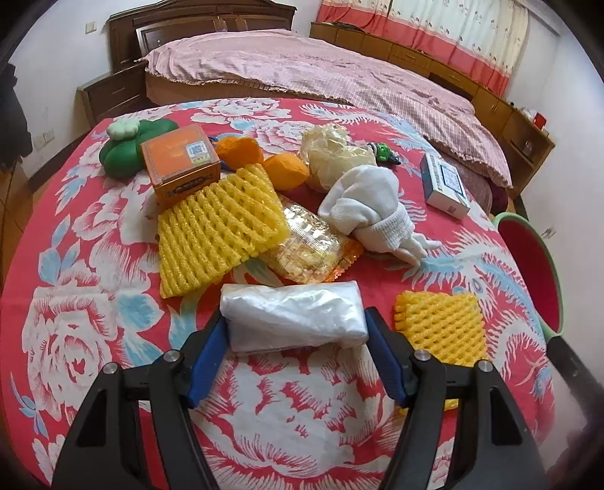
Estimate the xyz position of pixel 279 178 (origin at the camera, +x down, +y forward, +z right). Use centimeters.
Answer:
(-4.5, 14.0, -1.2)

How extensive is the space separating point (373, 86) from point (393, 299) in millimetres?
760

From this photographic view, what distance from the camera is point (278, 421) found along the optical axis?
0.093 m

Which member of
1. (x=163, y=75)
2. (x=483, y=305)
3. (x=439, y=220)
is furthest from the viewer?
(x=163, y=75)

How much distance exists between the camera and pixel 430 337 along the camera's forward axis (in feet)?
0.369

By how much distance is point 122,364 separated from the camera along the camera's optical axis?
92mm

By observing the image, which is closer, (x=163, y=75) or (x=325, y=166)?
(x=325, y=166)

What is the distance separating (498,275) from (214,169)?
266 millimetres

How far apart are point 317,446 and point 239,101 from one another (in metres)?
0.394

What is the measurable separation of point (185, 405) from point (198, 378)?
0.012 metres

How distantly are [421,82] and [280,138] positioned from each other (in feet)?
5.281

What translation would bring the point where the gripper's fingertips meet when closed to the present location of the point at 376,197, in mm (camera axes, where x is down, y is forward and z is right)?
(-66, 1, 47)

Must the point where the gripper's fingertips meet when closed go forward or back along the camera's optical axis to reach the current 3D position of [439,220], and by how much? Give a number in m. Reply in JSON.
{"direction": "forward", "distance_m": 0.066}

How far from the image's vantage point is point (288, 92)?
0.644 meters

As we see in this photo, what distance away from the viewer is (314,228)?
0.141m

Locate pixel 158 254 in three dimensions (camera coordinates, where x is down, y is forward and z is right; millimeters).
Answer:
(3, 137, -95)

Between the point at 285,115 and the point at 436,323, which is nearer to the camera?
the point at 436,323

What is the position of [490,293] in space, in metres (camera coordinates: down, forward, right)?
(0.040, 0.156, 0.175)

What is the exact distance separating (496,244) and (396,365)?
9.14 inches

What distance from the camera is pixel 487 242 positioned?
0.194 metres

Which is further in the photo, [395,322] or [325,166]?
[325,166]

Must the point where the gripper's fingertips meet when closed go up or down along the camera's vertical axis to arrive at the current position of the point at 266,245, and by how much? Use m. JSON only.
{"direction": "up", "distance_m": 0.037}

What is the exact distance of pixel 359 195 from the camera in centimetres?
13.6

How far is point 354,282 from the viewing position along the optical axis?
12.1cm

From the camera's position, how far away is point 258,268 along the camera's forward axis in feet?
0.466

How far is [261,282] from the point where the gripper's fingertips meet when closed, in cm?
2.7

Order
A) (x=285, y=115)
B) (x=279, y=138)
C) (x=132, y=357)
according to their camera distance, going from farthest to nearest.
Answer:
(x=285, y=115)
(x=279, y=138)
(x=132, y=357)
